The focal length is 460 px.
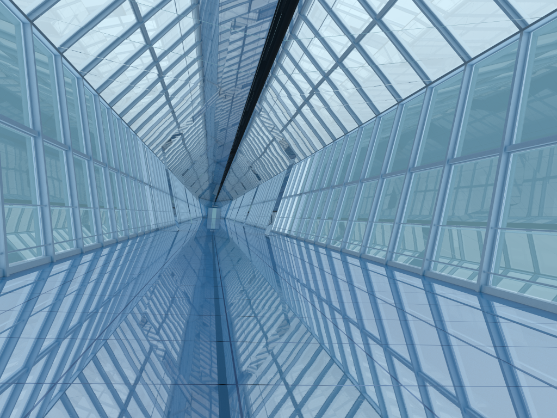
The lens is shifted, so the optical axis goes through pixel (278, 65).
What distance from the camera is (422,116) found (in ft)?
39.7

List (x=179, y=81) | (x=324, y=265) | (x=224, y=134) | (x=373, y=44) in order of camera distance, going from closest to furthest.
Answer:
1. (x=373, y=44)
2. (x=324, y=265)
3. (x=179, y=81)
4. (x=224, y=134)

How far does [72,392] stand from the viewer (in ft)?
8.07

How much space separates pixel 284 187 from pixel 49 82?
55.4 feet

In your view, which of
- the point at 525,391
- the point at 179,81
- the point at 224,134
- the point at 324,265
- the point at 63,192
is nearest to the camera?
the point at 525,391

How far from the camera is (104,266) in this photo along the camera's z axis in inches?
309

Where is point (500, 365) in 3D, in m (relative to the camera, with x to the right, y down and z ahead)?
(1.60, 2.16, 3.32)

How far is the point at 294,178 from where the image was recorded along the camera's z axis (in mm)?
25467

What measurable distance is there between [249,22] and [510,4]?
13.2 feet

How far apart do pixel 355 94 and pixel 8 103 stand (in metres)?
26.4

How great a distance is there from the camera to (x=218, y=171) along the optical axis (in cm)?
3089

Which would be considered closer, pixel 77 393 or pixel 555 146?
pixel 77 393

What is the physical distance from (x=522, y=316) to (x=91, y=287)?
5.13m

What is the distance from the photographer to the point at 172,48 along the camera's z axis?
8741 millimetres

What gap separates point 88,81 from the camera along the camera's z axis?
13569 mm

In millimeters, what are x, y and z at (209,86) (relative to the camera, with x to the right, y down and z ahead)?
(-1595, 483, 10676)

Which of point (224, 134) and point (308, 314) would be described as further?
point (224, 134)

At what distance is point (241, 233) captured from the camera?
24.7 m

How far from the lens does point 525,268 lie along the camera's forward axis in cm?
3579

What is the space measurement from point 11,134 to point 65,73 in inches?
199

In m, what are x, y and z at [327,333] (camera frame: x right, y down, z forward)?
(0.42, 2.33, 4.00)

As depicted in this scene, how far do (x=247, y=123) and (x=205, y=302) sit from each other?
9409mm

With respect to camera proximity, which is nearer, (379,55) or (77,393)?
(77,393)
